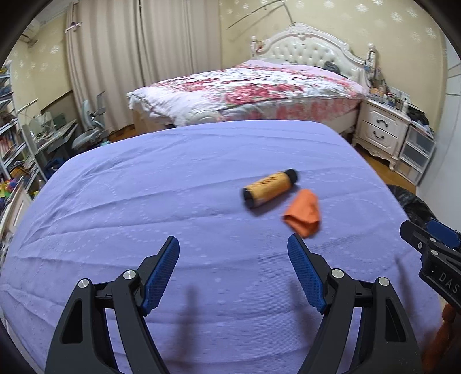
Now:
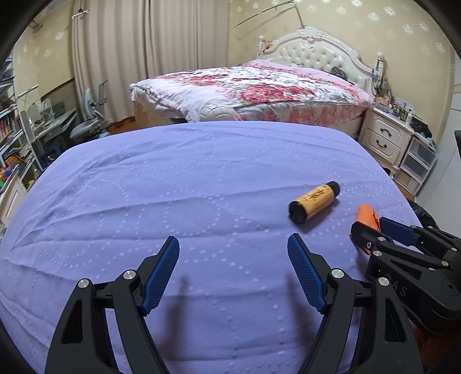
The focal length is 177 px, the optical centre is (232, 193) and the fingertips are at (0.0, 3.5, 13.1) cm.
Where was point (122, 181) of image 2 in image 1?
[112, 183]
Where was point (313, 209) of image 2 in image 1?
[261, 194]
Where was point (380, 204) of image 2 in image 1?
[349, 189]
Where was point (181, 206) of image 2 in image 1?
[157, 199]
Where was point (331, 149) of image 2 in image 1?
[302, 140]
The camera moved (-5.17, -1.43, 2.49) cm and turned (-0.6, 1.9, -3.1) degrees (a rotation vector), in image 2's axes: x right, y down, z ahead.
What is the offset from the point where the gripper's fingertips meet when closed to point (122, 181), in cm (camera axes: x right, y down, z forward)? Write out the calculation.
Match in image 1: (112, 183)
Lens distortion: too large to triangulate
Depth ≈ 21.1 cm
Right of the camera ≈ -15.4 cm
Down from the camera ≈ -1.6 cm
From the fingertips = (right, down, depth) - fingertips = (-15.4, -1.6, 21.1) - (0.0, 3.5, 13.1) = (-15.4, -5.1, 8.0) cm
Is that point where the fingertips would close? no
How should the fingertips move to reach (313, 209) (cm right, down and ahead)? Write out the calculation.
Match in image 1: (261, 194)
Lens distortion: too large to triangulate
Depth ≈ 15.3 cm
Right of the camera ≈ 7.5 cm
Down from the camera ≈ 1.5 cm
From the fingertips = (right, down, depth) - fingertips = (7.5, 1.5, 15.3) - (0.0, 3.5, 13.1) = (7.5, -2.0, 2.2) cm
Is that point where the fingertips would close? no
